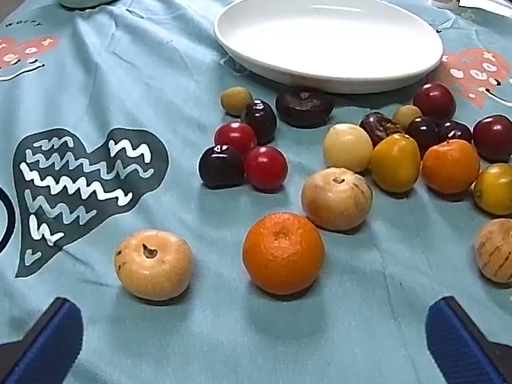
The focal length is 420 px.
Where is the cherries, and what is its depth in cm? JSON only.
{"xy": [253, 159], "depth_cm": 29.6}
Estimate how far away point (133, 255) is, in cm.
23.1
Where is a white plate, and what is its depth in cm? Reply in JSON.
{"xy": [329, 39], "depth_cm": 48.2}
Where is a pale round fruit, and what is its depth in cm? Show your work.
Location: (154, 262)
Endpoints: (114, 266), (193, 266)
Span in pixels = 193 - 114 = 79 px
True span ≈ 4.5 cm
Distance = focal length * true span / span in pixels = 420 * 4.5 / 79 = 23.9 cm
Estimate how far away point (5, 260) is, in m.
0.26
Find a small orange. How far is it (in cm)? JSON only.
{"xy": [451, 166], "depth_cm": 28.0}
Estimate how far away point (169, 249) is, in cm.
23.8
